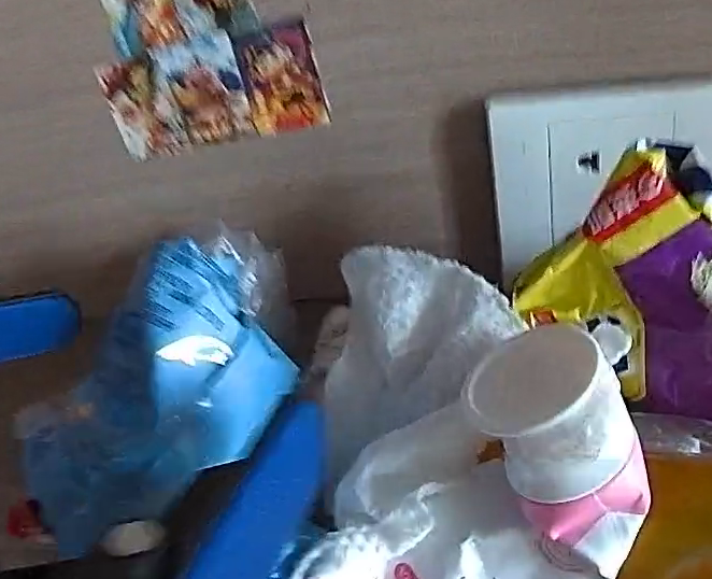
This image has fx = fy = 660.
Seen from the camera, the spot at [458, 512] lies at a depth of 0.15m.
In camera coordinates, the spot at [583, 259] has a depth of 0.16m.
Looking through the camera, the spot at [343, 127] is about 0.23m away.
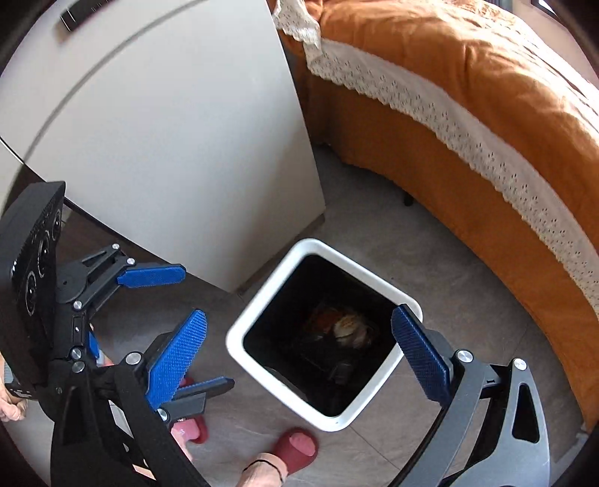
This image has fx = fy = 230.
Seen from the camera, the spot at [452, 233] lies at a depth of 0.57m.
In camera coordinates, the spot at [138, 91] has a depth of 0.15m.
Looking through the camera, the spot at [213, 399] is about 0.53m away.
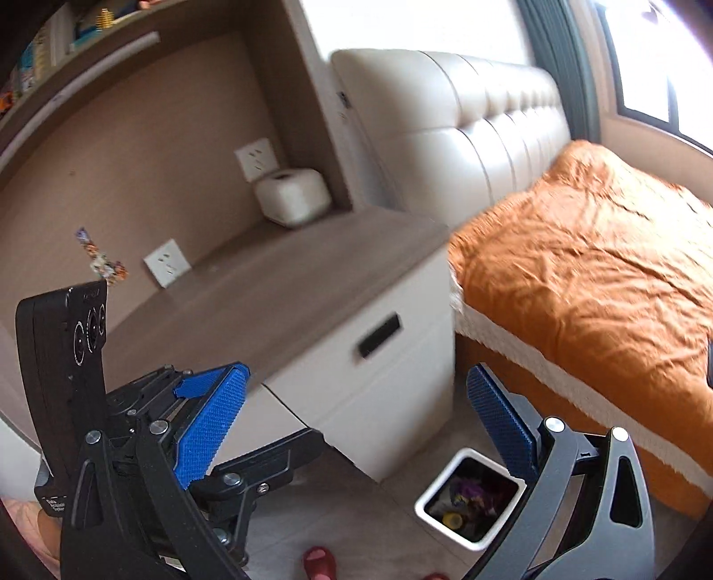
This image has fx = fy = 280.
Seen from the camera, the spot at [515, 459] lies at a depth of 0.06m.
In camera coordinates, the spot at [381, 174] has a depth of 0.66m.
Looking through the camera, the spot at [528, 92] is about 0.83m away.
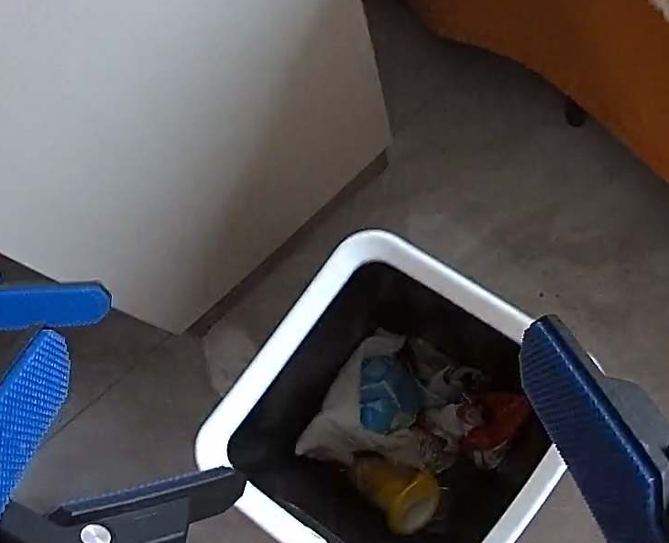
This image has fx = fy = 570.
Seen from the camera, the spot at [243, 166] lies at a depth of 0.47m.
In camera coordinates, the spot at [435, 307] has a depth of 0.41m.
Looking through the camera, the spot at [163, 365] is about 0.70m away.
